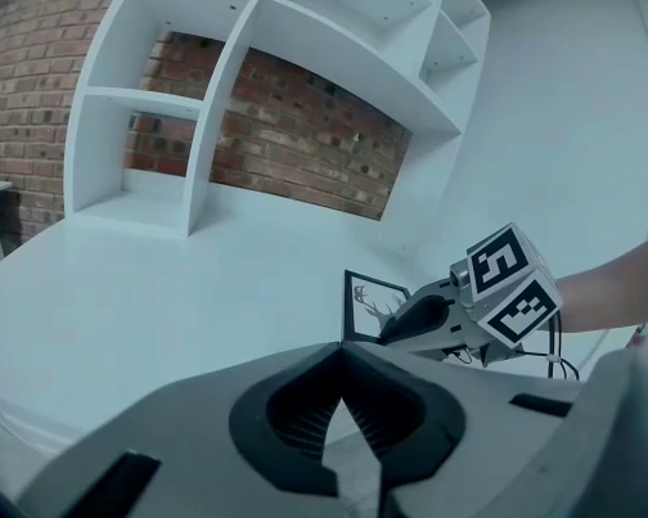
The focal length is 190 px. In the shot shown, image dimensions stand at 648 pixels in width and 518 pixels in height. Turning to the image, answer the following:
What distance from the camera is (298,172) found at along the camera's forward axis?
67.9 centimetres

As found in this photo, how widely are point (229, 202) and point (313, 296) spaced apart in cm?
43.4

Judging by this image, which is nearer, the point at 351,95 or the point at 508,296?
the point at 508,296

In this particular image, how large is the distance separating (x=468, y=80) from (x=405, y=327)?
2.799ft

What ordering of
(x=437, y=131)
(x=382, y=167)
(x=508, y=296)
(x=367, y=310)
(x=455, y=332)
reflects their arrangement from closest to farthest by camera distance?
1. (x=508, y=296)
2. (x=455, y=332)
3. (x=367, y=310)
4. (x=437, y=131)
5. (x=382, y=167)

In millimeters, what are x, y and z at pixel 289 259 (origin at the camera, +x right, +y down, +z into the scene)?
(-73, 0, 415)

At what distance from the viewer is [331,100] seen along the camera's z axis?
58.0 centimetres

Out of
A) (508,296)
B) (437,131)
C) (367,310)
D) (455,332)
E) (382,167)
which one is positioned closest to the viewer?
(508,296)

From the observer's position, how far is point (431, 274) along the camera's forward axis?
1.998ft

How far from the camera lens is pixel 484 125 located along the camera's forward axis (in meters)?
0.45

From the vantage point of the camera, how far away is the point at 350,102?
1.985 feet

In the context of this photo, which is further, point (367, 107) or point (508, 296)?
point (367, 107)

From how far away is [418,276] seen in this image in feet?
1.80

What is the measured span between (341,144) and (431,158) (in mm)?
352

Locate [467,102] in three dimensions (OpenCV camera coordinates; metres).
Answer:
(0.490, -0.543, 0.446)

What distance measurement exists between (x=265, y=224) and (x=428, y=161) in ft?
2.06

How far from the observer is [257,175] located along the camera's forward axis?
62.9cm

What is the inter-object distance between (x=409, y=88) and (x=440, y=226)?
1.575 feet

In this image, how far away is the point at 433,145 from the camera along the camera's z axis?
59.4 cm

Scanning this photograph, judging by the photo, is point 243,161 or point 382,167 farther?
point 382,167

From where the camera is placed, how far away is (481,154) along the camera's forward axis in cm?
48.4

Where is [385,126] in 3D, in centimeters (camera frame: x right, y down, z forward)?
(25.6, -57.1, 70.3)

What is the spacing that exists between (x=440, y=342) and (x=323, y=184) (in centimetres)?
69.5
